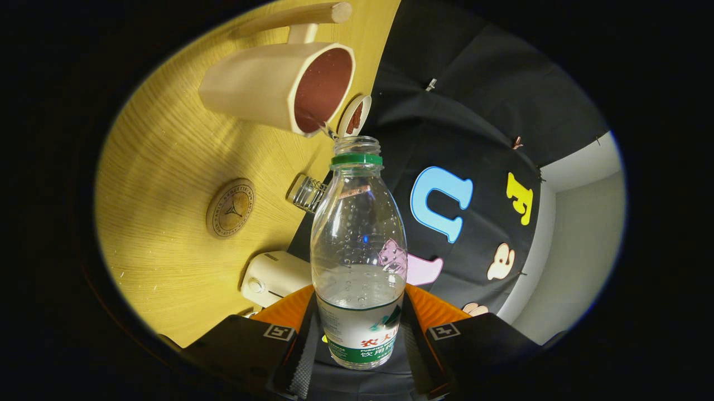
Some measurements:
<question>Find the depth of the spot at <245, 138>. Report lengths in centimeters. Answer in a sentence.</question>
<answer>The spot at <245, 138> is at a depth of 17.4 cm.</answer>
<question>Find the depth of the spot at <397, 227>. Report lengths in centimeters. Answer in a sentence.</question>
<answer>The spot at <397, 227> is at a depth of 9.6 cm.</answer>
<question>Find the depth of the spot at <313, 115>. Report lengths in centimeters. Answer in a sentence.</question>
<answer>The spot at <313, 115> is at a depth of 12.3 cm.</answer>
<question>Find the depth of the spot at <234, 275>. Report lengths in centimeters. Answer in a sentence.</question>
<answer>The spot at <234, 275> is at a depth of 27.5 cm.</answer>
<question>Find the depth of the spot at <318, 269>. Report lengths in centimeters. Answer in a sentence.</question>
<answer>The spot at <318, 269> is at a depth of 9.4 cm.</answer>
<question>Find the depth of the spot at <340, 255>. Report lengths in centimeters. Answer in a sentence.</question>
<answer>The spot at <340, 255> is at a depth of 8.8 cm.</answer>
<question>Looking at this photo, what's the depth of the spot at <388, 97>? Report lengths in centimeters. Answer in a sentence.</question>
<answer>The z-distance from the camera to the spot at <388, 97> is 79.4 cm.</answer>
